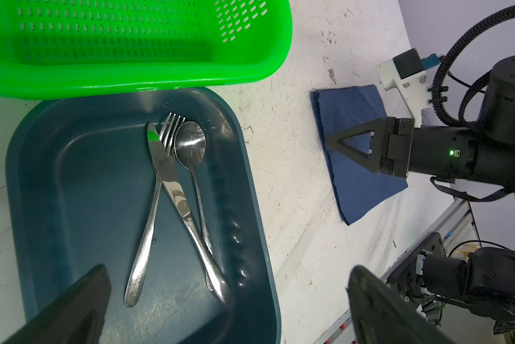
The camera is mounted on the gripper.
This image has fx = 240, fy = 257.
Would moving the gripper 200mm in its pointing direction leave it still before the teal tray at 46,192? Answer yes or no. no
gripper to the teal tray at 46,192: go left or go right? Left.
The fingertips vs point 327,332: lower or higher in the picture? In the picture, the fingertips appear higher than point 327,332.
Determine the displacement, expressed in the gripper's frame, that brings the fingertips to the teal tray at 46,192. It's 147mm to the left, 31mm down and 95mm forward in the gripper's frame.
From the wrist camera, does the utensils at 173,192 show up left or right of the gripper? Easy: left.
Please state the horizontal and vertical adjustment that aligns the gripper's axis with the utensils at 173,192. To line the gripper up with the utensils at 173,192 in its own frame, it should move 56mm to the left and 61mm down.
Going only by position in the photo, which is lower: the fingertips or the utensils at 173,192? The fingertips are lower in the photo.
